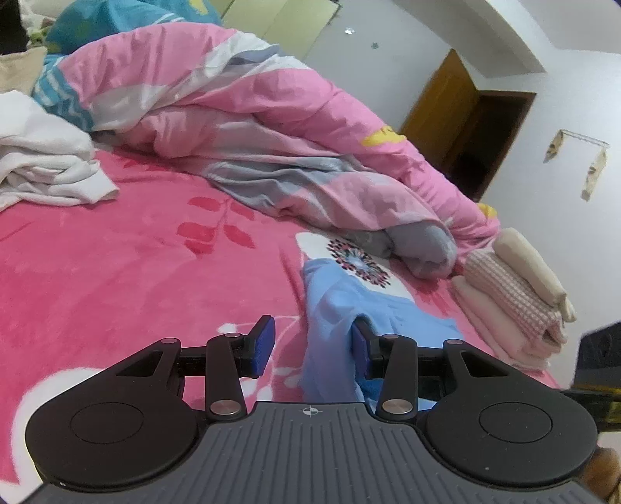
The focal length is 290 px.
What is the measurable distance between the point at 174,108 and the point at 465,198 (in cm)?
75.5

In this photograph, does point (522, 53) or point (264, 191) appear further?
point (522, 53)

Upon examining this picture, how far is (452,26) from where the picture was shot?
1876mm

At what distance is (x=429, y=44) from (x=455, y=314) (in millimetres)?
2691

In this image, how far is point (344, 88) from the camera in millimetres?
2222

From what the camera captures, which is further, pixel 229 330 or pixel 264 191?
pixel 264 191

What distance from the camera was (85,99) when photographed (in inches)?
11.31

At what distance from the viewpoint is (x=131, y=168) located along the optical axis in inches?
13.64

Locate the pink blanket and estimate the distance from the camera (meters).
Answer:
(117, 252), 0.205 meters

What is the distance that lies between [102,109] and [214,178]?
228mm

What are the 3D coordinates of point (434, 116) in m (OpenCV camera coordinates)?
(1.049, -1.188, 2.137)

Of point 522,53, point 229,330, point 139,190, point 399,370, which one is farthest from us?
point 522,53

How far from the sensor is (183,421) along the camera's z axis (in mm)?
51

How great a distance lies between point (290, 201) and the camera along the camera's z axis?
0.486m

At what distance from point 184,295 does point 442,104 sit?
2.602 m

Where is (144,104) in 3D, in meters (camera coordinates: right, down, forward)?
(-0.242, -0.220, 0.332)

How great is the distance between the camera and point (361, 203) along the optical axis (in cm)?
52.9

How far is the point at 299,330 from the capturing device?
0.261m
